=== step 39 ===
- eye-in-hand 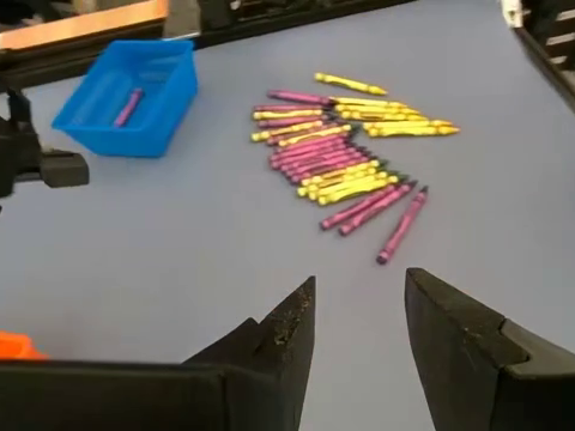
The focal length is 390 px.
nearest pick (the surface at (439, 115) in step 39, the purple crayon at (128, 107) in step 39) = surface at (439, 115) in step 39
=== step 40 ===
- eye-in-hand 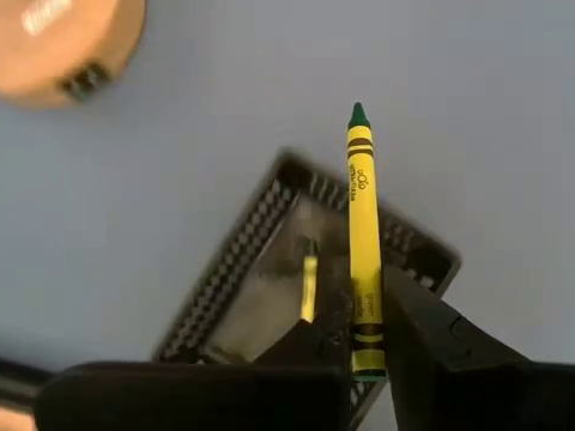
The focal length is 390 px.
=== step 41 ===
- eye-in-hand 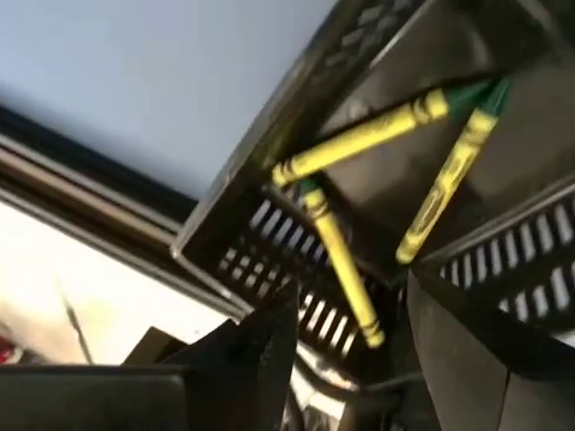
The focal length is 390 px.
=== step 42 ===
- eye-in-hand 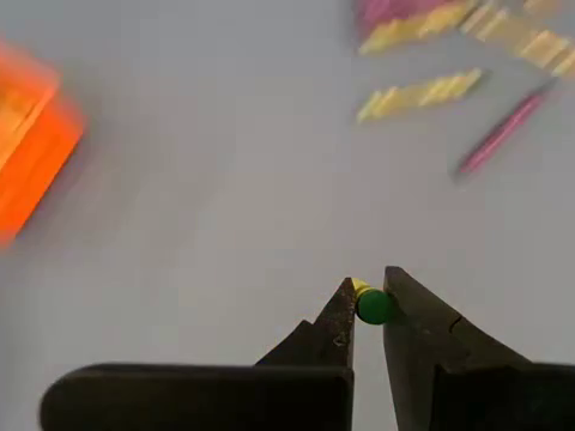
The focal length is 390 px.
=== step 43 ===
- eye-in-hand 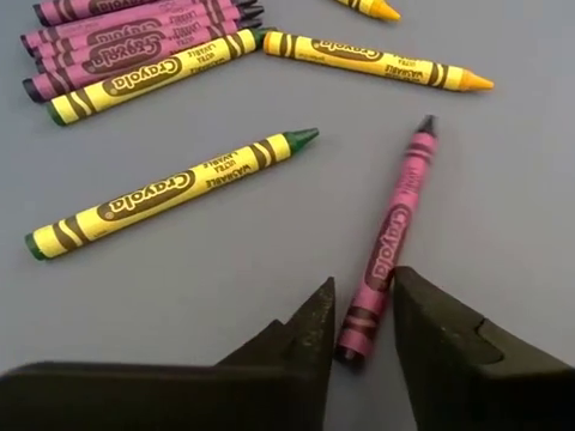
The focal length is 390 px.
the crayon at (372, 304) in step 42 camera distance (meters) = 0.09
